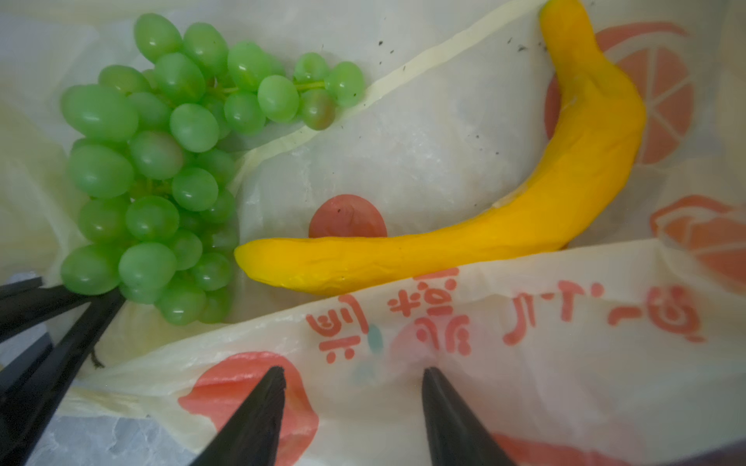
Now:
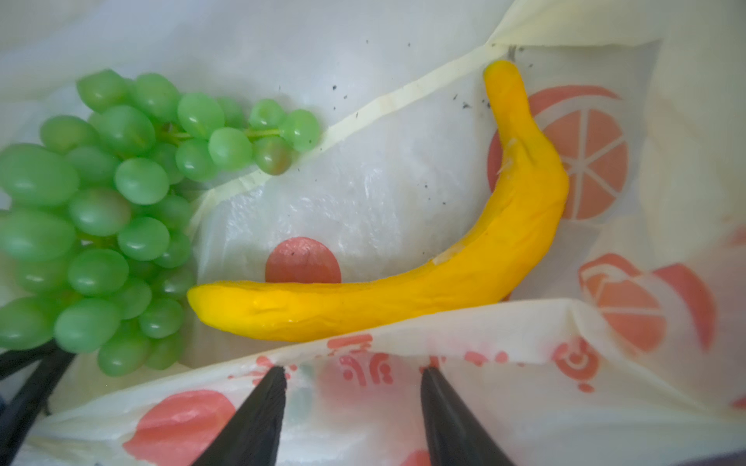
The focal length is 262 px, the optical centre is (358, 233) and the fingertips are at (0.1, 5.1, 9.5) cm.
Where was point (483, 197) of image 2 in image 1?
[541, 143]
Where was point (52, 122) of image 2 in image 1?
[109, 70]
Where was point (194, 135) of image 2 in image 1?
[241, 87]
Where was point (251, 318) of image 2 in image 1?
[303, 269]
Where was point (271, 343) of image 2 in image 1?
[324, 294]
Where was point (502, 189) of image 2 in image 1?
[568, 126]
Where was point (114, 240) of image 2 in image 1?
[167, 189]
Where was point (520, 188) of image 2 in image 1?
[591, 121]
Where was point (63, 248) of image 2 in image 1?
[124, 188]
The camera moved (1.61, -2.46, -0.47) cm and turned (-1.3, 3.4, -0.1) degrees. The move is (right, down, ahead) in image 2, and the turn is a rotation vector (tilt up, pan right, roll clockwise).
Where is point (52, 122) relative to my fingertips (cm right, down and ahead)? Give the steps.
In image 1: (109, 70)
Lens distortion: small
Without the rotation = (109, 70) rotated by (1.3, -3.4, 0.1) degrees = (74, 51)
Shift in y = 51 - 122 = -71 px
Pixels from centre = 51 - 233 = -182 px
Depth = (focal length × move down - pixels from centre × move ahead) / shift = (262 × (-2.46) - (-182) × (-0.47)) / (-71) = (-644.52 - 85.54) / (-71) = -730.06 / (-71) = 10.3 cm
Right of the camera ≈ -12.1 cm
Down from the camera ≈ -4.1 cm
From the fingertips = (right, down, depth) - fingertips = (-12.1, -4.1, 10.3) - (0.1, 5.1, 9.5) = (-12.2, -9.2, 0.8) cm
Between the fingers? no
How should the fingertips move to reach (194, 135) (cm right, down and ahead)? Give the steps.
In image 1: (241, 87)
Lens distortion: small
Without the rotation = (241, 87) rotated by (1.3, -3.4, 0.1) degrees = (220, 74)
Shift in y = 74 - 135 = -61 px
Pixels from centre = 74 - 233 = -159 px
Depth = (focal length × move down - pixels from centre × move ahead) / shift = (262 × (-2.46) - (-159) × (-0.47)) / (-61) = (-644.52 - 74.73) / (-61) = -719.25 / (-61) = 11.8 cm
Right of the camera ≈ -7.4 cm
Down from the camera ≈ -4.1 cm
From the fingertips = (right, down, depth) - fingertips = (-7.4, -4.1, 11.8) - (0.1, 5.1, 9.5) = (-7.5, -9.2, 2.3) cm
Between the fingers? no
